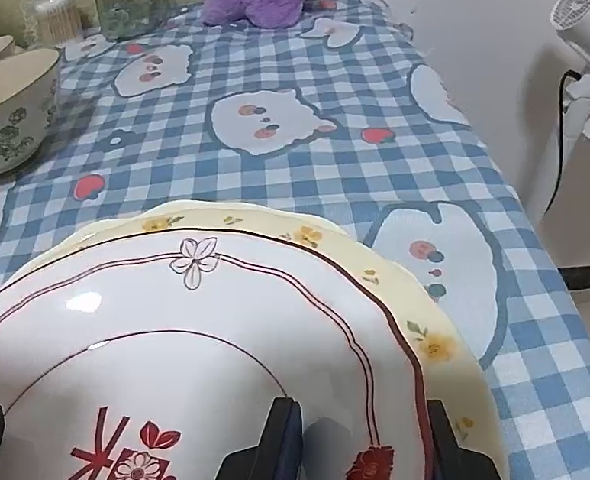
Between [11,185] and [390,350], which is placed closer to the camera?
[390,350]

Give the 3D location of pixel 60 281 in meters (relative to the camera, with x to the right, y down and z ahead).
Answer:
(-0.091, 0.014, 0.166)

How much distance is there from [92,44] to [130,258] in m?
0.47

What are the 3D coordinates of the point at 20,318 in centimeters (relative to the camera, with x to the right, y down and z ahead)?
(-10.6, 2.6, 15.7)

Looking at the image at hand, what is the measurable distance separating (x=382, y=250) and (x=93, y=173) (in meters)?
0.20

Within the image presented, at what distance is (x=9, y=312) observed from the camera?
15.6 cm

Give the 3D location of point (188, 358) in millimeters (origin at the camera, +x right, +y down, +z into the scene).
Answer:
(-37, 40, 155)

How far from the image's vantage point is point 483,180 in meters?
0.27

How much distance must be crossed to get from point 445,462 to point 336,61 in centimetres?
38.0

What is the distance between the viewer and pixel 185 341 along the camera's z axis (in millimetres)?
159

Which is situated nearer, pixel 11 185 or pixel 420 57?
pixel 11 185

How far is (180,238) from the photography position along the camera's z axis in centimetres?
16.9

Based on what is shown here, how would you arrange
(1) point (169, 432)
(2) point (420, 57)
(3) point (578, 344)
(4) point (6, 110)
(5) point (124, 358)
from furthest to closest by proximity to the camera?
(2) point (420, 57) > (4) point (6, 110) > (3) point (578, 344) > (5) point (124, 358) > (1) point (169, 432)

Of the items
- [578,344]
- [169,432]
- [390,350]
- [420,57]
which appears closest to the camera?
[390,350]

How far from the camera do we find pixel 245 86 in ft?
1.24

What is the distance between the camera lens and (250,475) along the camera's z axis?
0.277ft

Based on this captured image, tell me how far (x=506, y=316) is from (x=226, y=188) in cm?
16.9

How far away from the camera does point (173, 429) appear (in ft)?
0.45

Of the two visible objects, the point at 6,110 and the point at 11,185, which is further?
the point at 11,185

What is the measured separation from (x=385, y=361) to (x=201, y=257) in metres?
0.08

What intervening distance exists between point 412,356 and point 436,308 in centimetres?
4.3

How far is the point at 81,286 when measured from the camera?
167mm

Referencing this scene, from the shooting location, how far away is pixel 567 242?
38.47 inches
